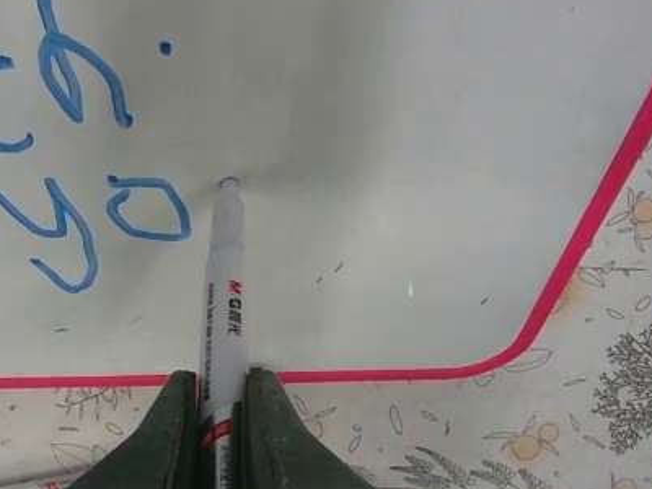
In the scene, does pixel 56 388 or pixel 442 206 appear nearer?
pixel 442 206

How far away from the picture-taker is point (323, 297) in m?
0.226

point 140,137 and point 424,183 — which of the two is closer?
point 140,137

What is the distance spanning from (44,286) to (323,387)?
0.124 meters

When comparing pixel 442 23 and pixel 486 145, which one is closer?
pixel 442 23

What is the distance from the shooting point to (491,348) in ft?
0.840

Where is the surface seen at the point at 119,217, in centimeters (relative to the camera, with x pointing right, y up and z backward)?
(-5.7, 0.7, -19.0)

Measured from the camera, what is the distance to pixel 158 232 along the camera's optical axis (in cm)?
19.6

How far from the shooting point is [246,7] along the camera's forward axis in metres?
0.150

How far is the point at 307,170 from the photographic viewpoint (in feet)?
0.607

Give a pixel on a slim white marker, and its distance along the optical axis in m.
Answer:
(227, 284), 0.152 m

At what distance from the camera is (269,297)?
8.77 inches

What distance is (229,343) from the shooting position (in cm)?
14.0

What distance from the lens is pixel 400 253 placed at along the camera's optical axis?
0.700ft

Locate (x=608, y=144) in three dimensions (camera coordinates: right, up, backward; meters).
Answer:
(0.070, 0.025, -0.192)

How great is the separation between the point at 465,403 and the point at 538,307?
7.0 centimetres

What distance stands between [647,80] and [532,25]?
36 mm

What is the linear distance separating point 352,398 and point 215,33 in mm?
175
